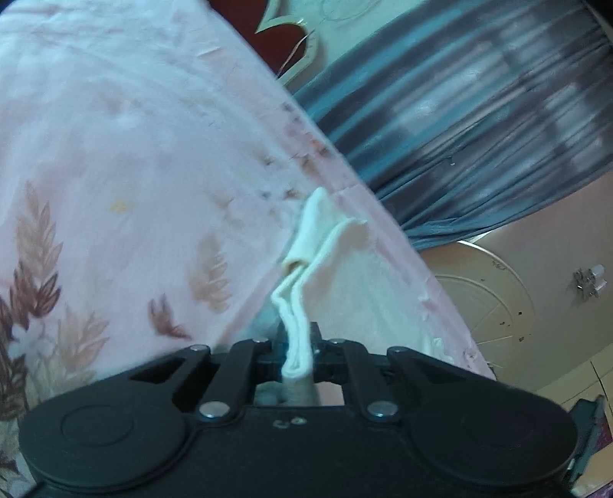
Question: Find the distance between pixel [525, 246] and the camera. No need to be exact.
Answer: 1428 millimetres

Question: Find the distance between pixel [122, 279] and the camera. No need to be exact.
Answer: 93 millimetres

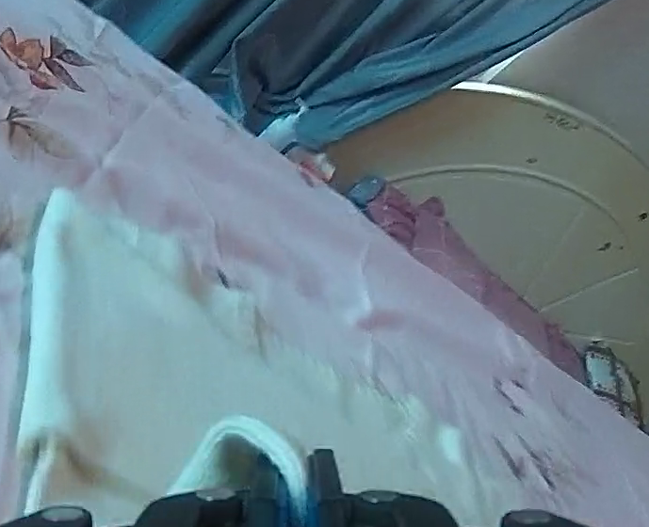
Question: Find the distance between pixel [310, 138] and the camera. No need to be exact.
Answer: 1705 millimetres

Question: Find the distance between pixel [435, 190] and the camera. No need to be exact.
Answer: 1913 millimetres

